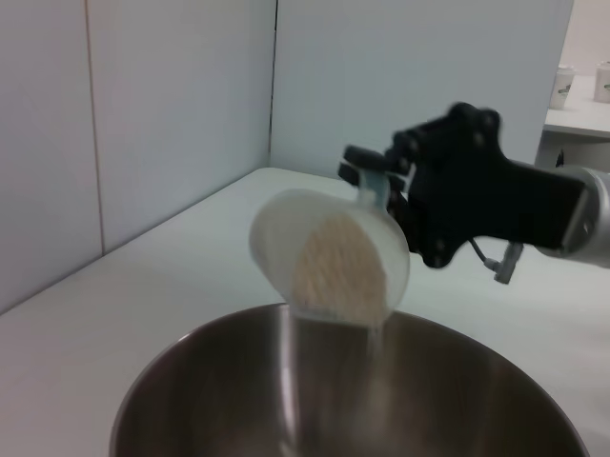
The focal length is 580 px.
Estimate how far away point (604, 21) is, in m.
2.201
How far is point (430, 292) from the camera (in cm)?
58.8
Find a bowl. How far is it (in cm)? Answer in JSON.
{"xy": [239, 401], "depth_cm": 36.2}
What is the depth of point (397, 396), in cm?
37.4
